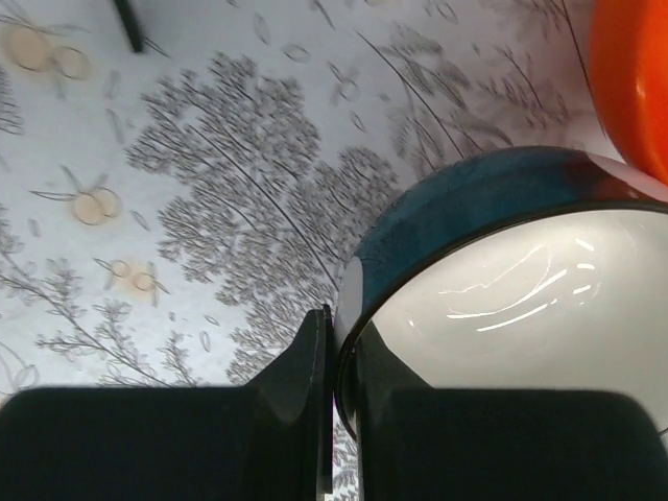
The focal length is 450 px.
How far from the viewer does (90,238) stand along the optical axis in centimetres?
15.1

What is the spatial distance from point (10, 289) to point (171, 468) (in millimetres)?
156

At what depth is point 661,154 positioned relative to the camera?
119 mm

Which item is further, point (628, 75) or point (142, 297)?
point (142, 297)

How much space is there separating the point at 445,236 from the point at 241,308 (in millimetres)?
99

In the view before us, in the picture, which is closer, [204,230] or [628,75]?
[628,75]

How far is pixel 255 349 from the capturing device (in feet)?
0.592

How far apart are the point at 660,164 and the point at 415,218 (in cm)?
7.2

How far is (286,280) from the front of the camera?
0.171m

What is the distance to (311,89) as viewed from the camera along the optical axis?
0.145 m

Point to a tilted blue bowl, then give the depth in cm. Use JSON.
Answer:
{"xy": [551, 303], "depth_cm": 16.2}

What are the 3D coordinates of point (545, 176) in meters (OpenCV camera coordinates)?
(0.048, -0.017, 0.101)

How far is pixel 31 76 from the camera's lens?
0.427 feet

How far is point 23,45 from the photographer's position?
12.7 cm

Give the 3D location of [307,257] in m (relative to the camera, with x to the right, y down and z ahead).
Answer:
(-0.010, 0.003, 0.169)

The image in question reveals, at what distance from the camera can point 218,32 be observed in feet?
0.440

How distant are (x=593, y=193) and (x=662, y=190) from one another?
25 millimetres

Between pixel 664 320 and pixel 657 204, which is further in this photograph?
pixel 664 320
